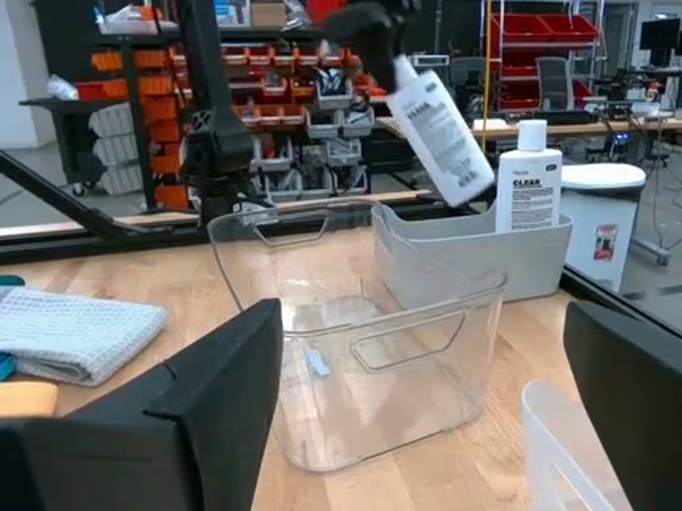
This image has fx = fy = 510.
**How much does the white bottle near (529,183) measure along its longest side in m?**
0.111 m

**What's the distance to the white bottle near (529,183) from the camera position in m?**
0.519 m

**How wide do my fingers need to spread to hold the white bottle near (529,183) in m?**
0.066 m

